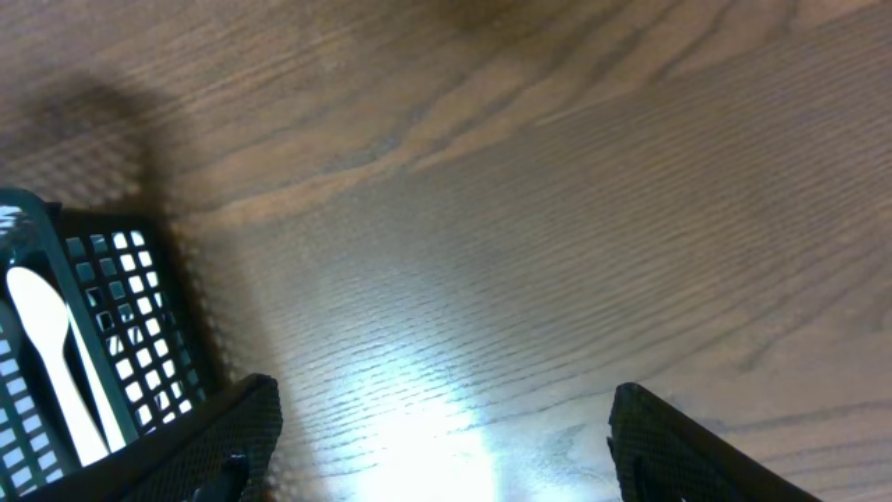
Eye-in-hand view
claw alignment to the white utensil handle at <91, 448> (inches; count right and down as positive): -8.7, +6.2
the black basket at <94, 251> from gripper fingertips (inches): 8.1
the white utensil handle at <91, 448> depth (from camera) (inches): 11.0
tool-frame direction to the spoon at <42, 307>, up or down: down
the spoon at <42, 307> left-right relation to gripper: left
